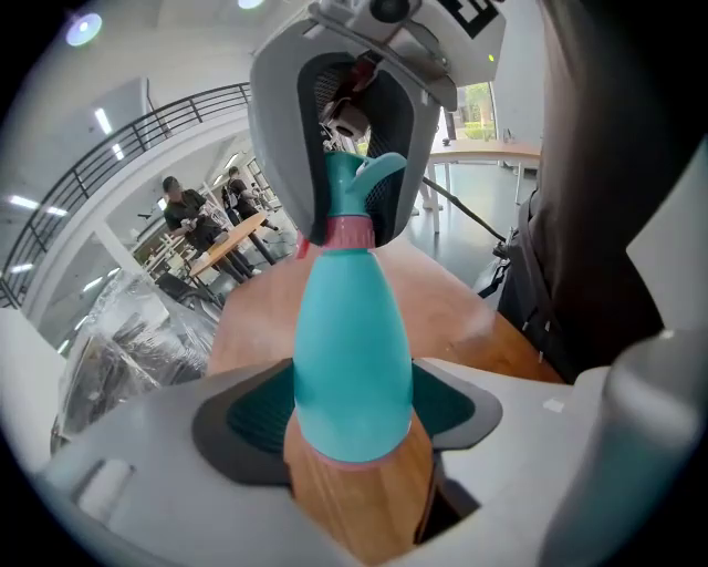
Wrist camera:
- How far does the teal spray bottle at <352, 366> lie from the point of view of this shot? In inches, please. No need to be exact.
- 3 in
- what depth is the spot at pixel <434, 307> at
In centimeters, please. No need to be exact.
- 25 cm
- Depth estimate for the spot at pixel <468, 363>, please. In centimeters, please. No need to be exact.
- 18 cm
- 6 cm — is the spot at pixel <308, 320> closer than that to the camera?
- no
